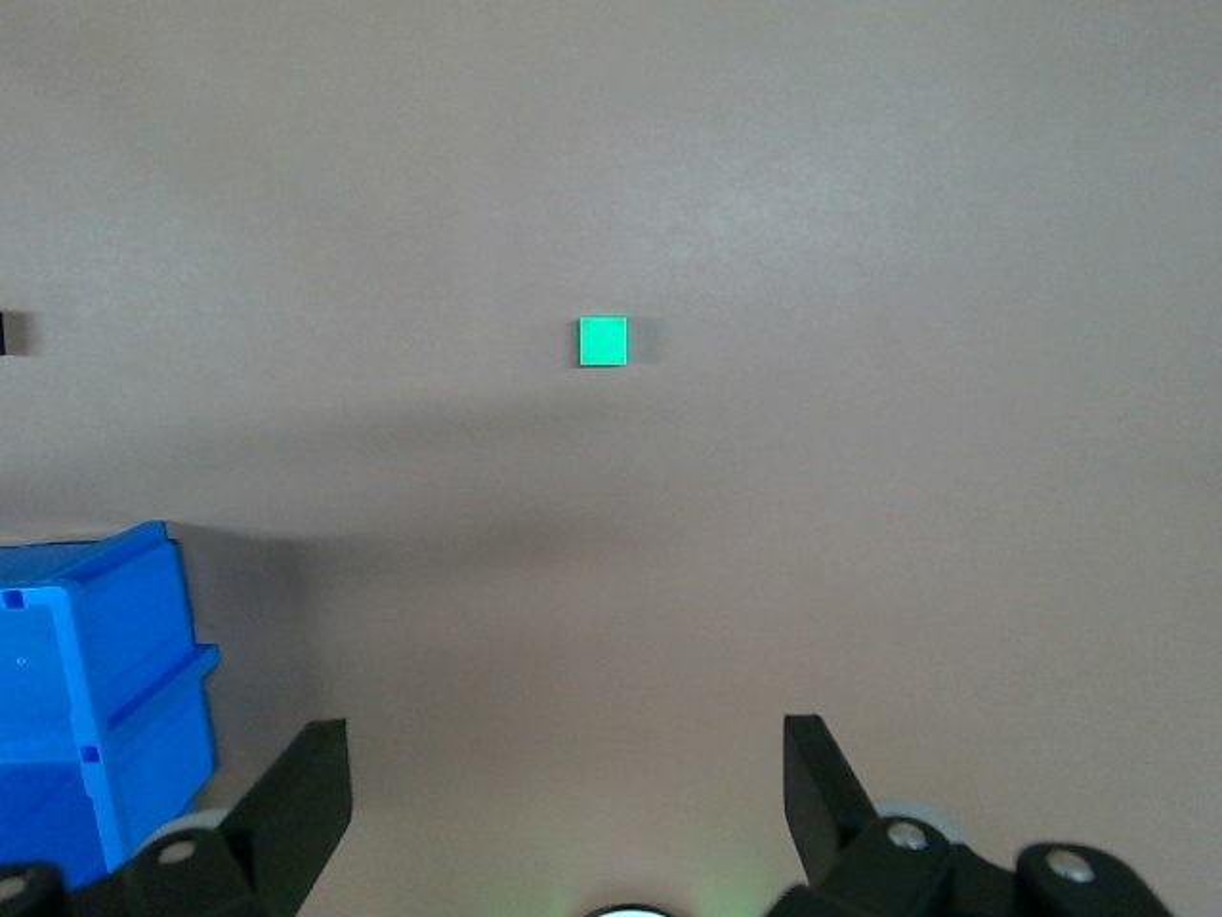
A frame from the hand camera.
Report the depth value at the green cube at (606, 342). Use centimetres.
The z-distance from the camera to the green cube at (606, 342) is 55.1cm.
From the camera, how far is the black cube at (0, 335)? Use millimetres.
In this image, the depth of the black cube at (0, 335) is roughly 591mm.
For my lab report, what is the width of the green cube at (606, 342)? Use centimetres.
The estimated width of the green cube at (606, 342) is 3.5cm.
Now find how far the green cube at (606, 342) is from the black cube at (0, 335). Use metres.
A straight line from the black cube at (0, 335) to the green cube at (606, 342) would be 0.491m long.
